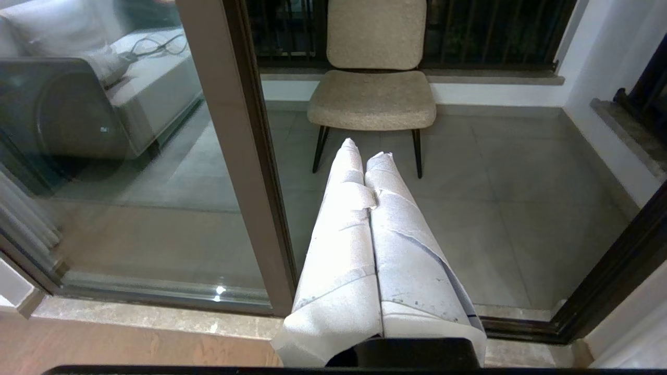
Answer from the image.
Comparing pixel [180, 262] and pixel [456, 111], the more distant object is pixel [456, 111].
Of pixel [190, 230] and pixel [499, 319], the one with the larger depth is pixel [499, 319].
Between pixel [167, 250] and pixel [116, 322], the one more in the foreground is pixel [167, 250].
